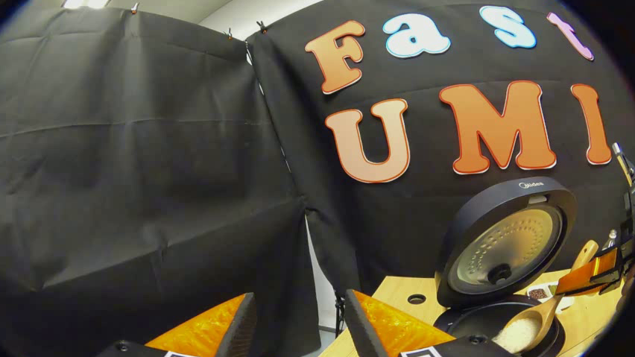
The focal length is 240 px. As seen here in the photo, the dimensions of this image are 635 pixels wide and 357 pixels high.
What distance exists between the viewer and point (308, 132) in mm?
1022

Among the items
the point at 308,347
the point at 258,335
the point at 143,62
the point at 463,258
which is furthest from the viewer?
the point at 308,347

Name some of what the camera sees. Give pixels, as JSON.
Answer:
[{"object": "rice cooker", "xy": [478, 322]}]

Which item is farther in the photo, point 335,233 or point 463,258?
point 335,233

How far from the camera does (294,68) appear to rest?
985mm

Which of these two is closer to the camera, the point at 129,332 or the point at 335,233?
the point at 129,332

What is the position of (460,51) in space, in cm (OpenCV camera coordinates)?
(49.4, -49.1, 58.8)

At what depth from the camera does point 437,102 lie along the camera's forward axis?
0.676m

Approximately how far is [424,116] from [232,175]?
27.15 inches

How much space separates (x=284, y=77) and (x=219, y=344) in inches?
44.89

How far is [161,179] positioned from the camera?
1.770 ft

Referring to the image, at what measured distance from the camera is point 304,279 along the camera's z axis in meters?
1.077

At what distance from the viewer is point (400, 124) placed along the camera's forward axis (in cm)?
77.4

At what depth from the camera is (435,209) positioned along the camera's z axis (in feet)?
2.482

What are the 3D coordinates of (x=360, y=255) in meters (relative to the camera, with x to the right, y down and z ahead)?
(0.209, 0.408, 1.061)

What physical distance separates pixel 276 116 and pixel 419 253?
2.971 ft

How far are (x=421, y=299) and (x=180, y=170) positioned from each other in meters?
0.861

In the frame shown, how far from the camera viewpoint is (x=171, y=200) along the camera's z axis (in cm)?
55.4
